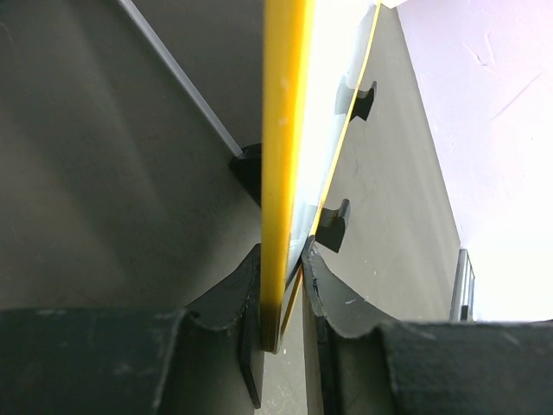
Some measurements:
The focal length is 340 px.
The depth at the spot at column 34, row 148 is 10.0 centimetres.
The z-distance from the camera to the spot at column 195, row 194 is 14.7 centimetres.
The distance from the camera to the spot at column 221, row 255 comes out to 15.3 centimetres.
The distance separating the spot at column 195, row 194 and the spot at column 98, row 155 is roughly 4.3 centimetres.
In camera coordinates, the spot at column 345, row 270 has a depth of 25.2 centimetres.
